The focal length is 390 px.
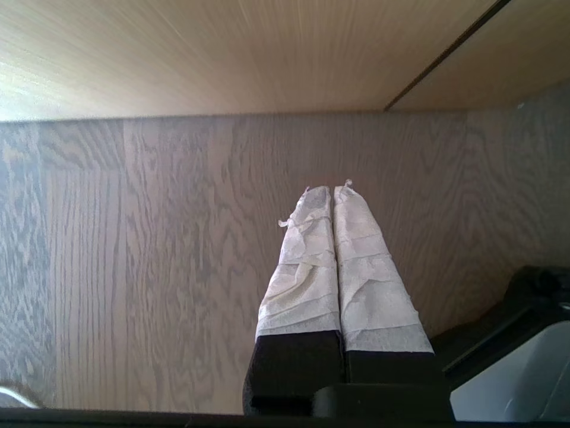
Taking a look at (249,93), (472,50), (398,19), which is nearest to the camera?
(398,19)

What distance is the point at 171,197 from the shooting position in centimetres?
58.2

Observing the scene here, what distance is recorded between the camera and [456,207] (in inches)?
22.30

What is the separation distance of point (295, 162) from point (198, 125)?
0.501 feet

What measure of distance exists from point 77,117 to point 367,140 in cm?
41.1

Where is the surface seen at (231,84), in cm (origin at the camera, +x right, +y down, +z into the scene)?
(-5.3, -12.8, 38.4)

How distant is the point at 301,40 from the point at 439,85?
7.83 inches

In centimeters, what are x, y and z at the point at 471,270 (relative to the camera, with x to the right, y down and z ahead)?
(28.0, 8.4, 57.3)

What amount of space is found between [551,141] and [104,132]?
656 mm

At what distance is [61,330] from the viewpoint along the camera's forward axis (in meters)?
0.61

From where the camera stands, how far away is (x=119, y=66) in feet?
1.05

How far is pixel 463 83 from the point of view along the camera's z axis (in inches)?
15.72

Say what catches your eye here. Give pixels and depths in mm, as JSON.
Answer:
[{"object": "wood-grain floor", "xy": [159, 238], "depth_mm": 588}, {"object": "tan wood-grain panel", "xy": [206, 53], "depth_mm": 291}]

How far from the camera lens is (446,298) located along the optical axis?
0.58 m

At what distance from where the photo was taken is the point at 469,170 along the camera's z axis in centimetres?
56.1

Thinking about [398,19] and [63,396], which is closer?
[398,19]

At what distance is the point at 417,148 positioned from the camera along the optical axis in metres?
0.56

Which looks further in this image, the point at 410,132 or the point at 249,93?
the point at 410,132
